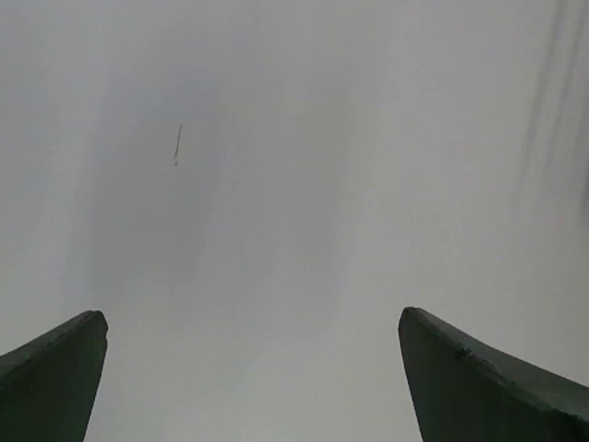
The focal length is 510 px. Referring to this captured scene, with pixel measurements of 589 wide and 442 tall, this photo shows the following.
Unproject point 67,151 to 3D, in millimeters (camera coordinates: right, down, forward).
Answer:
(-137, -42, 300)

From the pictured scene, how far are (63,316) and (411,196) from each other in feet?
0.750

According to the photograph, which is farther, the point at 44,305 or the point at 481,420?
the point at 44,305

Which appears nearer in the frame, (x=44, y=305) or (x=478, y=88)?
(x=44, y=305)

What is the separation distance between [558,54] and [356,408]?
0.259 m

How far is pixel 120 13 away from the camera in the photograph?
12.00 inches

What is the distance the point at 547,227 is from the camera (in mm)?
339

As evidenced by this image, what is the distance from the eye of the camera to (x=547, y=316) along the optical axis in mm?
339

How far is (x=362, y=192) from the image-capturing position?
1.061ft

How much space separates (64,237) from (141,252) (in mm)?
47

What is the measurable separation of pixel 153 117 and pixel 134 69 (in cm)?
3.0

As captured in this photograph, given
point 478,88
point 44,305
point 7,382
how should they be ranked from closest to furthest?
point 7,382, point 44,305, point 478,88

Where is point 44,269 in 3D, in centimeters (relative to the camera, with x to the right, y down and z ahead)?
(-15.2, 2.9, 29.8)

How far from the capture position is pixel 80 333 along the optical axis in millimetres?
122

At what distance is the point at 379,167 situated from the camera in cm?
32.5

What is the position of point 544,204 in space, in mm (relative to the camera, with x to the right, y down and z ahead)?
(159, -10, 339)

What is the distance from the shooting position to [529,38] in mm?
338

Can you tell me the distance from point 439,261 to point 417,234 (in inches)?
0.90

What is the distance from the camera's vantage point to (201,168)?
1.019ft

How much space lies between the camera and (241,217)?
12.35 inches

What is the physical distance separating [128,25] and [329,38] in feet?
0.397

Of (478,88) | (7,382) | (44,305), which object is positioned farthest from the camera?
(478,88)

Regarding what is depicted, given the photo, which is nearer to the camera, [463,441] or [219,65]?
[463,441]
